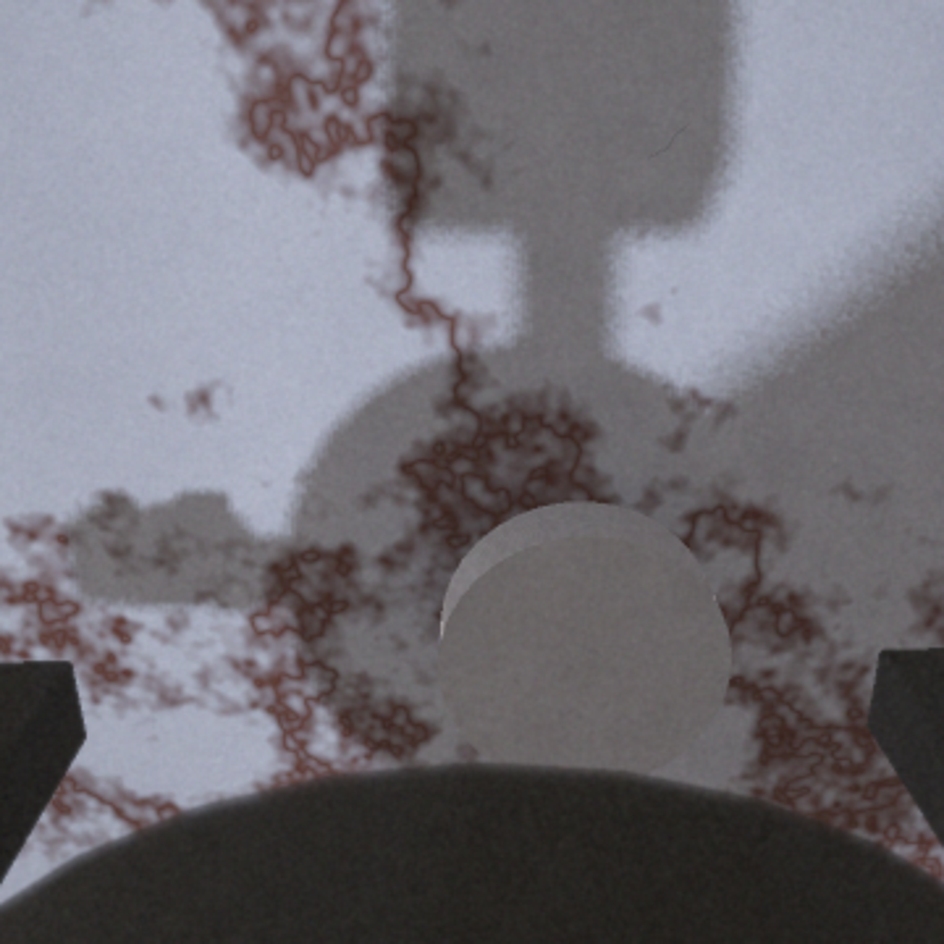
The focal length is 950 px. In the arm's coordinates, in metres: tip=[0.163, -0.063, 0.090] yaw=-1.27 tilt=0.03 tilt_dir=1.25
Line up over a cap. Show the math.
Cap: at (583, 643)
Spot straight below the gripper: (480, 462)
Gap right in the picture ~ 0.020 m
Gap up in the picture ~ -0.032 m
Picture right, in the arm's axes = (cos(yaw), sin(yaw)) = (cos(-1.27), sin(-1.27)) = (0.296, -0.955)
Picture up, in the arm's axes = (-sin(yaw), cos(yaw)) = (0.955, 0.296)
Move = gap right * picture right + gap up * picture up = 0.020 * (0.296, -0.955) + (-0.032) * (0.955, 0.296) = (-0.025, -0.029) m
Goal = tip + move = (0.163, -0.063) + (-0.025, -0.029) = (0.138, -0.092) m
Distance to move = sqrt((-0.025)**2 + (-0.029)**2) = 0.038 m
Lined up before moving (within 0.02 m)? 0.038 >= 0.02, so no
